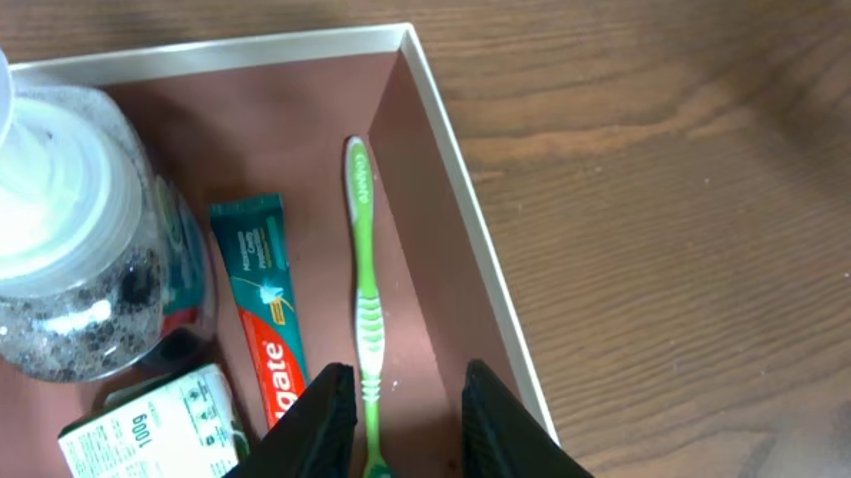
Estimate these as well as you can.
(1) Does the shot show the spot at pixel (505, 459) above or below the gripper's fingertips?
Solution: The spot at pixel (505, 459) appears below the gripper's fingertips in the shot.
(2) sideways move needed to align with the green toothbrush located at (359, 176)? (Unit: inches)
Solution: Should be 0.7 inches to the left.
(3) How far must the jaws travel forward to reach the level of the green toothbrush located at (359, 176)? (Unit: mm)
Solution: 155 millimetres ahead.
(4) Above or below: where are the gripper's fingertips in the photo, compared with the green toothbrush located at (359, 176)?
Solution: In the photo, the gripper's fingertips are below the green toothbrush located at (359, 176).
